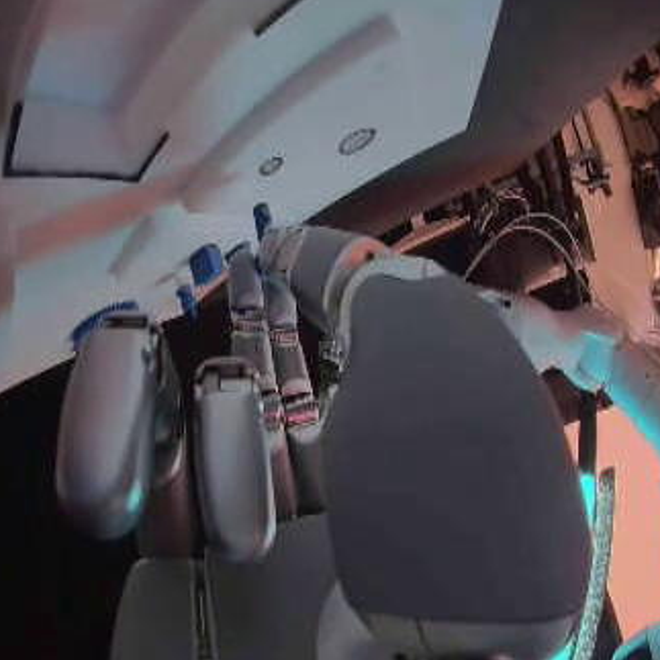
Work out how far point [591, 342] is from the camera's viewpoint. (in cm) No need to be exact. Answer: 36 cm.
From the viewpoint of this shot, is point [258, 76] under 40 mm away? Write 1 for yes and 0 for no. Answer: 0
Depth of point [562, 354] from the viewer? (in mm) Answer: 379 mm.
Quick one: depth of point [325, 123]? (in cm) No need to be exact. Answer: 12 cm.
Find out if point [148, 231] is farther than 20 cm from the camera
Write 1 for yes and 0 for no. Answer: 0
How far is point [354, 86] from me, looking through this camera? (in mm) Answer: 102 mm.
